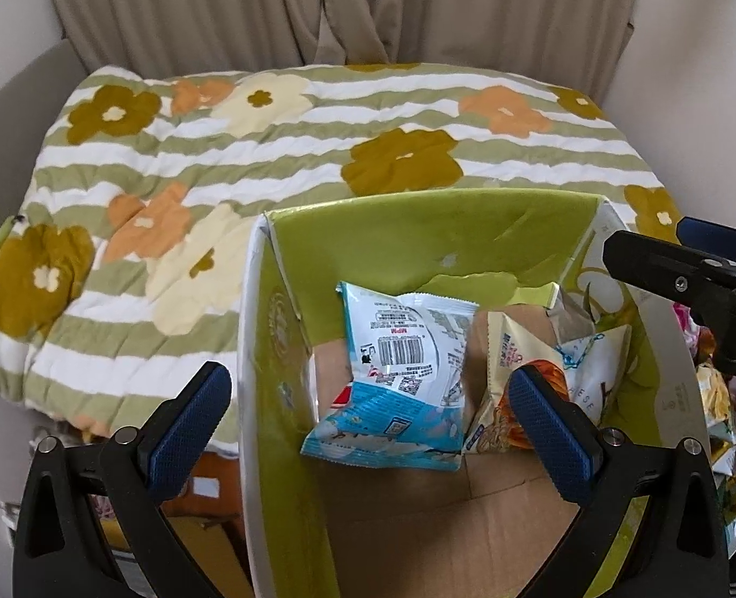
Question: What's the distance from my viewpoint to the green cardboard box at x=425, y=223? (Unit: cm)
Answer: 21.8 centimetres

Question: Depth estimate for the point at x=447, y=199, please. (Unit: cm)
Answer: 20.5 centimetres

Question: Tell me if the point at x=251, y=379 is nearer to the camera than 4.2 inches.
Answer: nope

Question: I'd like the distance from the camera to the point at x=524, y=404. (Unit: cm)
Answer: 9.7 centimetres

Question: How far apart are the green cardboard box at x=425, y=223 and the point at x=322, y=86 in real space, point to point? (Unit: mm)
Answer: 890 millimetres

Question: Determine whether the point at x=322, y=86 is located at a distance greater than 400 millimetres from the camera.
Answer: yep

